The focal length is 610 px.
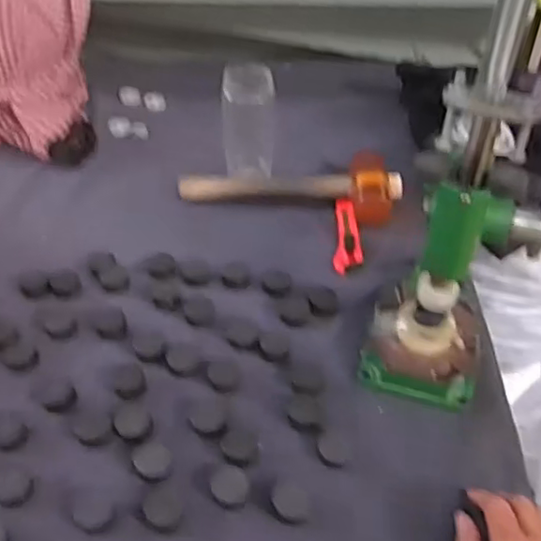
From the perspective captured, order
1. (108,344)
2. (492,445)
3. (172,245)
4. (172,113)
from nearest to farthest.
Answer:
1. (492,445)
2. (108,344)
3. (172,245)
4. (172,113)

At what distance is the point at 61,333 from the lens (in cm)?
67.0

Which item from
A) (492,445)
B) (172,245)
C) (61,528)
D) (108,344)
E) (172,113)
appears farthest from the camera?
(172,113)

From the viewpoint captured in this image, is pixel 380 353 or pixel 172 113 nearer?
pixel 380 353

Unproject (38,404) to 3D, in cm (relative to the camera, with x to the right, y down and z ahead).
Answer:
(-22.6, 13.2, 59.8)

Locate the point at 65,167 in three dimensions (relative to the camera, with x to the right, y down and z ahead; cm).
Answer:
(-29.4, -14.7, 88.3)

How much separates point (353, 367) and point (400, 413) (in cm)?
6.9

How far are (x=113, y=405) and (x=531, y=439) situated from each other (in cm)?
59.6

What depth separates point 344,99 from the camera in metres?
1.073

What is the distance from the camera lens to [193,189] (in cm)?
82.7

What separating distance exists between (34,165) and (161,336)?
0.393m

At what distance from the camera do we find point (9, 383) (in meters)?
0.621

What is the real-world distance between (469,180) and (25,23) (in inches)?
29.88

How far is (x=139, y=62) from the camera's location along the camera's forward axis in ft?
3.599

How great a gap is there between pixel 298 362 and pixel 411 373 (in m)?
0.116

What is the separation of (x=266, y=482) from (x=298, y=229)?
0.353 meters

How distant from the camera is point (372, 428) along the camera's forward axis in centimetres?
58.2

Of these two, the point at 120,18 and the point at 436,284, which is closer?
the point at 436,284

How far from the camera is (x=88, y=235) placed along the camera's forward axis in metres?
0.768

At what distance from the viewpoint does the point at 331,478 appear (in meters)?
0.541

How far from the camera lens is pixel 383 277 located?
713 millimetres

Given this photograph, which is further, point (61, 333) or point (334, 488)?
point (61, 333)

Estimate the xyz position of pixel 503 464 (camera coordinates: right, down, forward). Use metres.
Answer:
(0.218, 0.182, 0.570)
